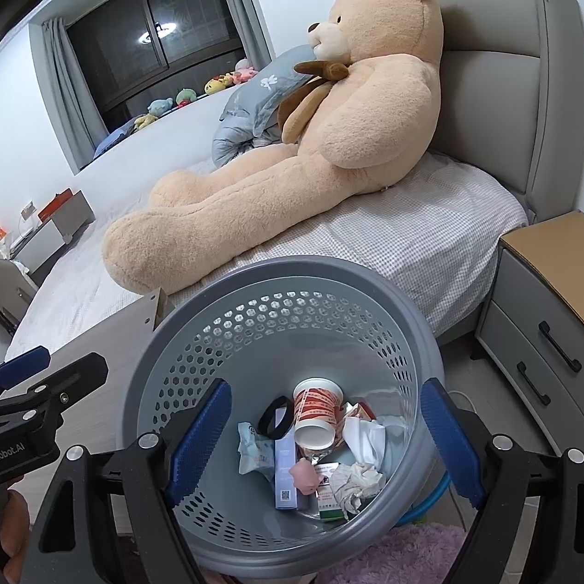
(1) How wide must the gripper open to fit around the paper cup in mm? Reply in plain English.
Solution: Approximately 55 millimetres.
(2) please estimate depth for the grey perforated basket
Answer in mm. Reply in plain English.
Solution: 316 millimetres or so.
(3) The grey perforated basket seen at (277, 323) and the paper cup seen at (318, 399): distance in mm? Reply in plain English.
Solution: About 118 millimetres, straight-line.
